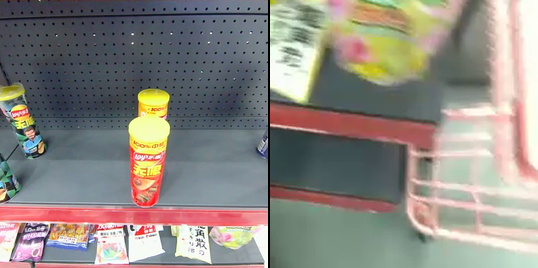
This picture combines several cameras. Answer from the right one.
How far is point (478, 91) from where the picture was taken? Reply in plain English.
The depth of point (478, 91) is 1274 mm.
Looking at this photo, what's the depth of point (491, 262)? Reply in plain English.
The distance between the lens and point (491, 262) is 1148 mm.
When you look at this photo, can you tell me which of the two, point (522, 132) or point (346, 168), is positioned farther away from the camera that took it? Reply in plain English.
For point (522, 132) versus point (346, 168), the deeper object is point (346, 168).
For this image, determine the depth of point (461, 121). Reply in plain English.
Looking through the camera, point (461, 121) is about 1202 mm away.
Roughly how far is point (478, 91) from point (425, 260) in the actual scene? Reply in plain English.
Point (478, 91) and point (425, 260) are 472 mm apart.
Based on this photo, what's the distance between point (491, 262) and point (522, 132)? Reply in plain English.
The actual distance between point (491, 262) and point (522, 132) is close to 755 mm.
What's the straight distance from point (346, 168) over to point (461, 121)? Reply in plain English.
The segment joining point (346, 168) and point (461, 121) has a length of 345 mm.
